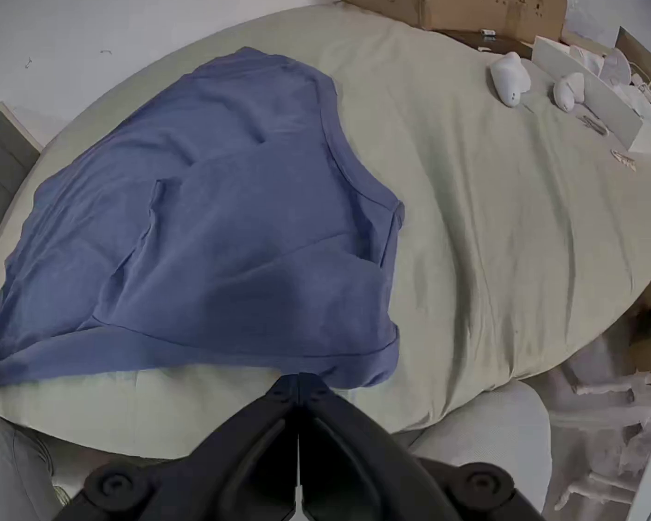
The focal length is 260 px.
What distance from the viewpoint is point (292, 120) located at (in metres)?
0.250

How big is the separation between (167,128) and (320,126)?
0.783ft

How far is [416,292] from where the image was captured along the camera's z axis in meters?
0.153

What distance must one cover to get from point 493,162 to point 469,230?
0.291ft

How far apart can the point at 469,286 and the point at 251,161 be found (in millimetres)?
206

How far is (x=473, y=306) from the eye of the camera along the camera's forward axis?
0.143 metres

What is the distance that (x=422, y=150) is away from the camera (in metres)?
0.208

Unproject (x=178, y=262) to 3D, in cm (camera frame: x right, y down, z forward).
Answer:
(-11.5, 0.1, 18.5)

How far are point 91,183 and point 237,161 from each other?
0.937ft

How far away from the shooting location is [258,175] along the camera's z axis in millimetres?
216

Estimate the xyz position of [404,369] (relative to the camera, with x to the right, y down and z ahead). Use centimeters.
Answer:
(4.5, 6.0, 13.4)

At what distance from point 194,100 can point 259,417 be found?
43.6 centimetres

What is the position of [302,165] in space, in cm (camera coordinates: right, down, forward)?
(-1.9, -8.1, 21.6)

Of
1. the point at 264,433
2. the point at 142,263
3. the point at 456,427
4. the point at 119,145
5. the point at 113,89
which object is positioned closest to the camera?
the point at 264,433

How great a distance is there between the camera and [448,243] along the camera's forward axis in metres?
0.164

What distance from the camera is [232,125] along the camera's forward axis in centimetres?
26.8

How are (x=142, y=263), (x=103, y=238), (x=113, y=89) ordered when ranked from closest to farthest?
1. (x=142, y=263)
2. (x=103, y=238)
3. (x=113, y=89)

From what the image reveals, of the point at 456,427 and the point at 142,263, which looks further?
the point at 142,263

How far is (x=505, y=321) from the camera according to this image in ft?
0.448

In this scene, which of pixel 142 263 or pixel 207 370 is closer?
pixel 207 370

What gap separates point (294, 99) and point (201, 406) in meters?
0.321

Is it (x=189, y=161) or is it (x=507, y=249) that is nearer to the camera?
(x=507, y=249)

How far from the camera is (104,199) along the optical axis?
0.824 ft
